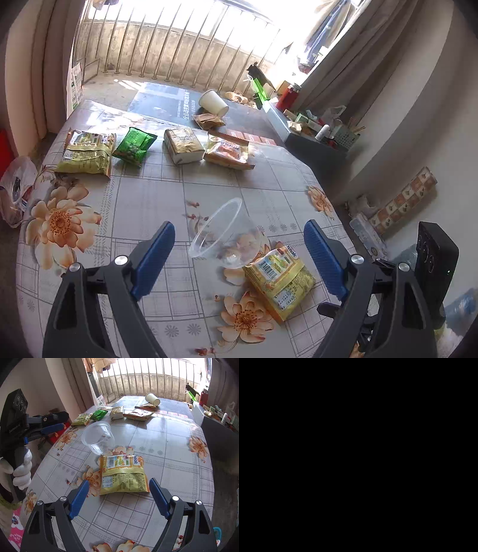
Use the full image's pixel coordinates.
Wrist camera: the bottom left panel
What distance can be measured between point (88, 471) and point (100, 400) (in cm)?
135.1

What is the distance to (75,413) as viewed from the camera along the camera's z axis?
1021 millimetres

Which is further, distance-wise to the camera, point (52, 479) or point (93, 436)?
point (52, 479)

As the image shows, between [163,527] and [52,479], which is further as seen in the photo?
[52,479]

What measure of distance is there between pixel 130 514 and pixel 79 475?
0.153 meters

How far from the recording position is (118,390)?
173.2 cm

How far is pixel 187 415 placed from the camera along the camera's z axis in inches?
14.21

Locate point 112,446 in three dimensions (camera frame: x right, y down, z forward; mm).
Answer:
(-17, -26, 246)

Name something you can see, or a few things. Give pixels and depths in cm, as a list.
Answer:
- tablecloth [164, 450]: 21.6 cm
- yellow snack packet [124, 475]: 16.4 cm
- cup [98, 438]: 19.7 cm

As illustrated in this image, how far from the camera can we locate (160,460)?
0.204 metres

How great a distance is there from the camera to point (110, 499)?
17.0cm

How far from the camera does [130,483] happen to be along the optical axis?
0.508ft

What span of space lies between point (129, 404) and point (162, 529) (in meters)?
0.630

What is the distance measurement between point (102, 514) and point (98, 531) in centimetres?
4.0

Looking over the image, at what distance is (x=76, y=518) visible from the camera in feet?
0.494

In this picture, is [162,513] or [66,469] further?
[66,469]

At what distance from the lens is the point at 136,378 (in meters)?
1.349

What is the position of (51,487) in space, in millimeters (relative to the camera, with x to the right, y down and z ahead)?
(-199, 91, 206)
